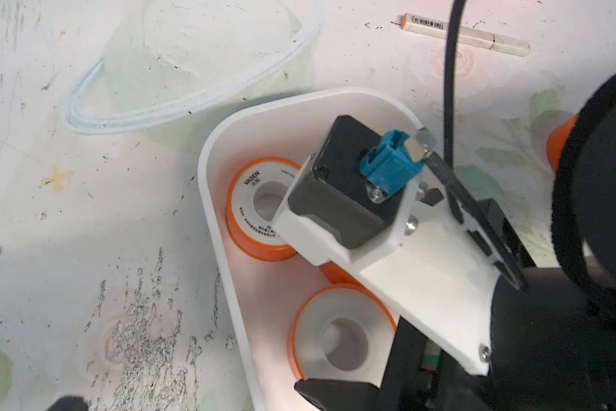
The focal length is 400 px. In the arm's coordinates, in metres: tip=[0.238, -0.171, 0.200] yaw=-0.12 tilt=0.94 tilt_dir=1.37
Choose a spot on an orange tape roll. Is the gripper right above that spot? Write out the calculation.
Orange tape roll: pixel (257, 191)
Spot straight below the gripper: (231, 391)
Gap right in the picture ≈ 0.015 m
Gap up in the picture ≈ 0.125 m
Picture right, in the arm's axes = (cos(yaw), sin(yaw)) = (cos(-0.12), sin(-0.12)) = (0.993, -0.120)
Picture up, in the arm's axes = (-sin(yaw), cos(yaw)) = (0.120, 0.993)
Move = gap right * picture right + gap up * picture up = 0.015 * (0.993, -0.120) + 0.125 * (0.120, 0.993) = (0.030, 0.122) m
New position = tip + move = (0.238, -0.171) + (0.030, 0.122) = (0.268, -0.049) m
Length of the move = sqrt(0.030^2 + 0.122^2) = 0.126 m
Lined up (within 0.02 m)? 0.126 >= 0.02, so no
